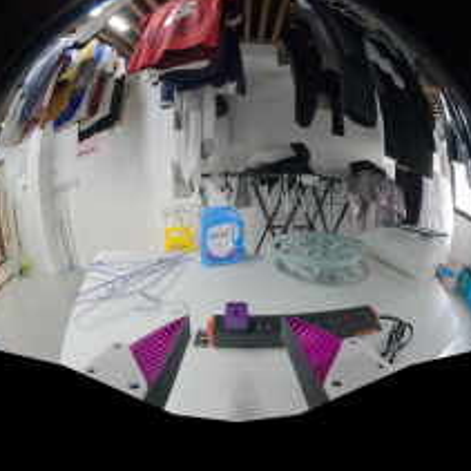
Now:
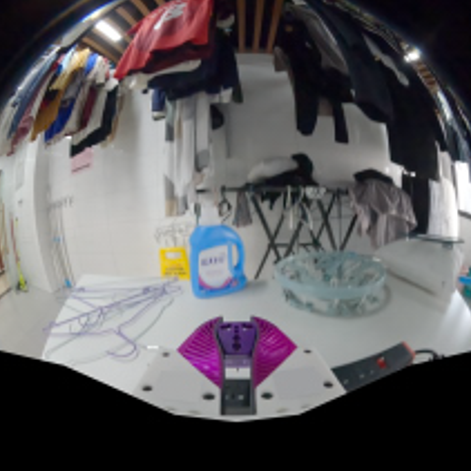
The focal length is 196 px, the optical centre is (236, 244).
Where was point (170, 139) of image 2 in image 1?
[178, 128]
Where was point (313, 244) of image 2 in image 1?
[308, 227]
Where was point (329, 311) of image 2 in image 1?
[311, 279]
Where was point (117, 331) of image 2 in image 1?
[140, 292]
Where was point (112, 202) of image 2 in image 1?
[118, 183]
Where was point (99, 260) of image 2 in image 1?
[104, 239]
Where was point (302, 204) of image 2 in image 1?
[297, 190]
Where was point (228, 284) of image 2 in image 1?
[231, 255]
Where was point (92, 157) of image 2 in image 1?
[98, 141]
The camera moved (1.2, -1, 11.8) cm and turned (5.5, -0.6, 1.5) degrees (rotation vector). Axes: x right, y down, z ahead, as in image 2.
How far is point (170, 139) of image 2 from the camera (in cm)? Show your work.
In image 1: (178, 128)
Lens distortion: too large to triangulate
Depth ~ 87.8 cm
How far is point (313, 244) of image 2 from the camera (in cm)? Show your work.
In image 1: (308, 227)
Lens distortion: small
With the camera's turn undone = (308, 227) rotated by (-5.5, 0.6, -1.5) degrees = (310, 244)
Shift in x = 310 - 313 = -3 px, too small to triangulate
Depth ~ 159.2 cm
